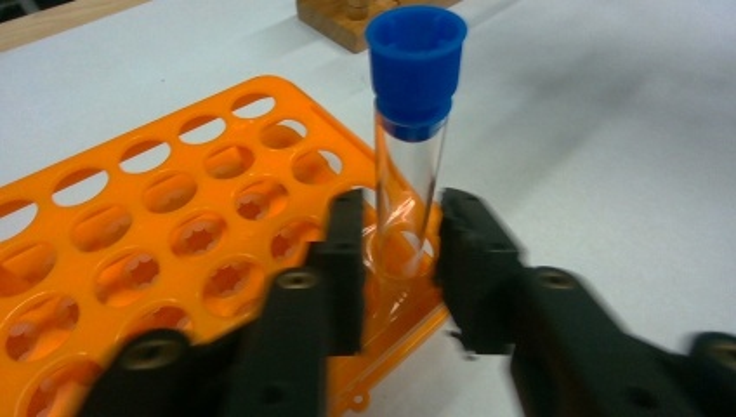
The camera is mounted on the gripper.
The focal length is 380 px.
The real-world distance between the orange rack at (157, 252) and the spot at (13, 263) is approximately 4.3 centimetres.
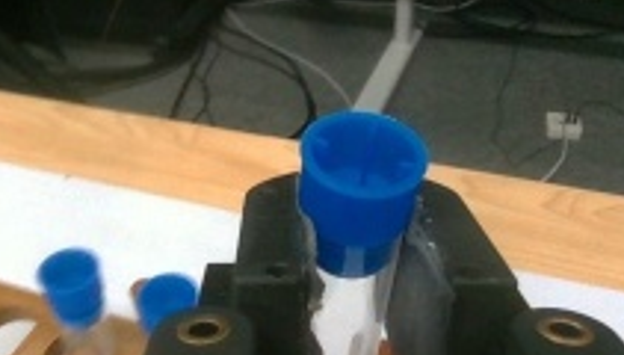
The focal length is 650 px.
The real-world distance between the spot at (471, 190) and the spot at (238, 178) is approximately 15.0 centimetres.
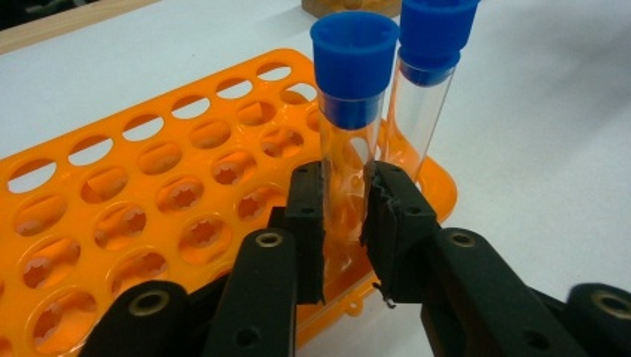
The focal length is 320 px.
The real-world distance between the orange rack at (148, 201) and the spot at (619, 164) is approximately 24.6 centimetres.
